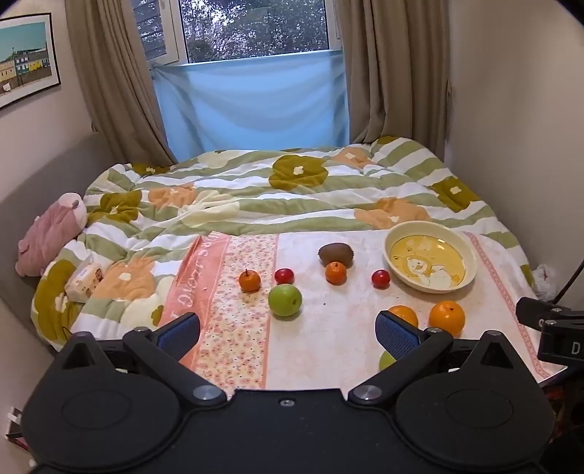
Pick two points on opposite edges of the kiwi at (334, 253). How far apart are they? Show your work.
Actual size ≈ 6.7 cm
Endpoints: (318, 252), (353, 255)
Size in the image = √((353 - 318)² + (255 - 252)²) = 35 px
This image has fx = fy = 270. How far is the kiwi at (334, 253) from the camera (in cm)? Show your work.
Depth = focal length · actual size / size in the image = 270 · 6.7 / 35 = 51.7 cm
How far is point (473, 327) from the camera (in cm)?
37.3
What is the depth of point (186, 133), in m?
1.547
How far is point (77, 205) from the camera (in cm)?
84.1
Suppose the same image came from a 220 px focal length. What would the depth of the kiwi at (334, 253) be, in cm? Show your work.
Depth = focal length · actual size / size in the image = 220 · 6.7 / 35 = 42.1 cm
